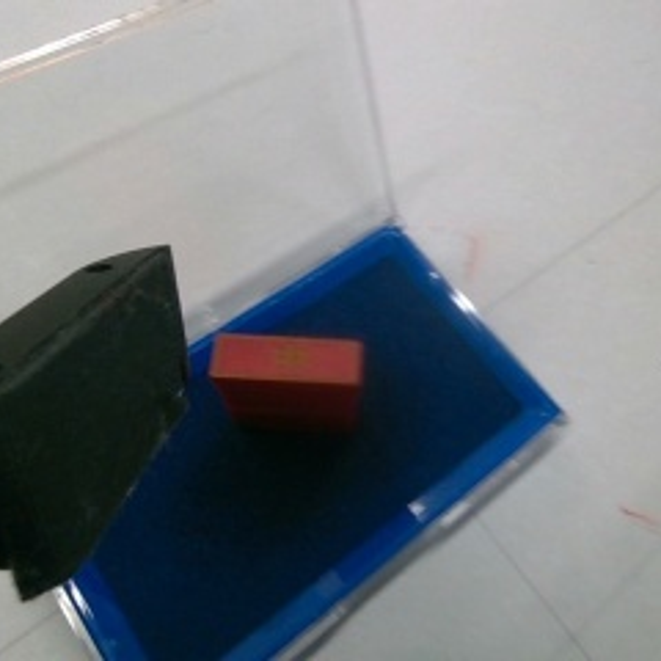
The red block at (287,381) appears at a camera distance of 5.7 in.
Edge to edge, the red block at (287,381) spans 1.4 in.
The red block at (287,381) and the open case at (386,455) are 1.6 in apart.
